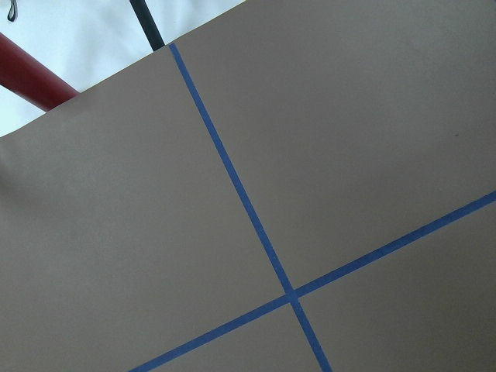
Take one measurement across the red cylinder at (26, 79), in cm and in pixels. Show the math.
Physical span ≈ 5.8 cm
Endpoints: (16, 93), (39, 63)
Span in pixels = √((39 − 16)² + (93 − 63)²) = 38 px
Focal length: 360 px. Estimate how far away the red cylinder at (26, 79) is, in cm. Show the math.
Depth = focal length × physical span ÷ span in pixels = 360 × 5.8 ÷ 38 = 54.9 cm
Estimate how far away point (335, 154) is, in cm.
44.4
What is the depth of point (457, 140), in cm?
41.9
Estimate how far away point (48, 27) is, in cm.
72.4
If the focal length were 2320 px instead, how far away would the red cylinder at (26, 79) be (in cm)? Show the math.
Depth = focal length × physical span ÷ span in pixels = 2320 × 5.8 ÷ 38 = 354.1 cm
